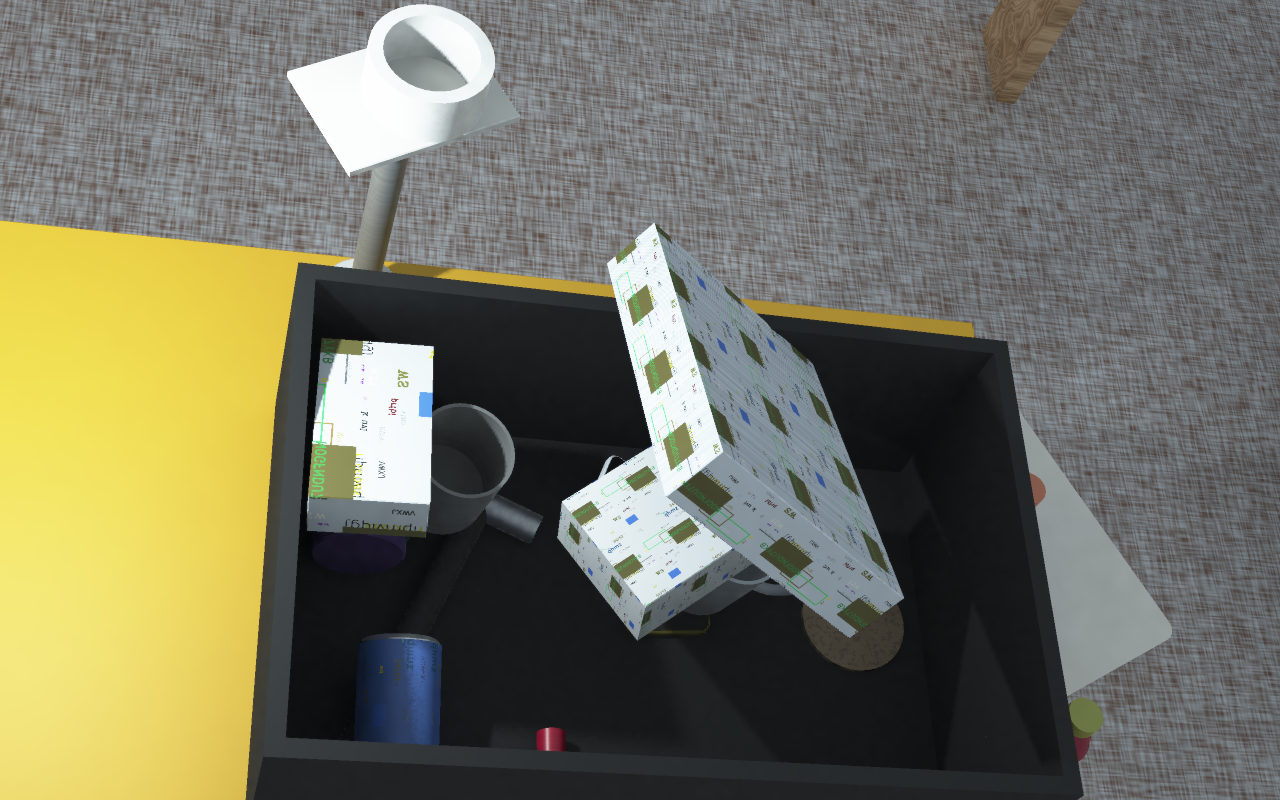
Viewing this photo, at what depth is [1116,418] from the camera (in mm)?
2798

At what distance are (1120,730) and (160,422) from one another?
60.15 inches

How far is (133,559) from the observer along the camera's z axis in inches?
57.84

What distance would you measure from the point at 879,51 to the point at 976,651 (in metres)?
1.78

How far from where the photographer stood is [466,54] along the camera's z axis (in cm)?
141.6

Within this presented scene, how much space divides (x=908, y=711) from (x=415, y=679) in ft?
1.49

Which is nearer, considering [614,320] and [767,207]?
[614,320]

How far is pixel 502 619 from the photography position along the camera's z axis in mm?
1521

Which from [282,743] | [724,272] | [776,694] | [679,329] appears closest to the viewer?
[282,743]

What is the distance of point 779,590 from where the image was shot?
1.53 metres

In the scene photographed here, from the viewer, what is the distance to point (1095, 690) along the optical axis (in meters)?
2.54

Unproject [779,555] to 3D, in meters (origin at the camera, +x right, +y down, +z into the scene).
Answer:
(0.096, 0.107, 1.234)

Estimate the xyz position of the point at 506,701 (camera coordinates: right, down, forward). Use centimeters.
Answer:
(-11.1, 25.0, 148.5)

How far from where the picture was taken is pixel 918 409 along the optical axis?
1600 mm

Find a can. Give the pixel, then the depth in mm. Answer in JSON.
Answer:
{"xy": [398, 689], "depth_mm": 1380}

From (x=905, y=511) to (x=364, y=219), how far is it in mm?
569

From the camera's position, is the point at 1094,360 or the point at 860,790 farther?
the point at 1094,360

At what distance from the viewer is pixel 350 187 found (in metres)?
2.65
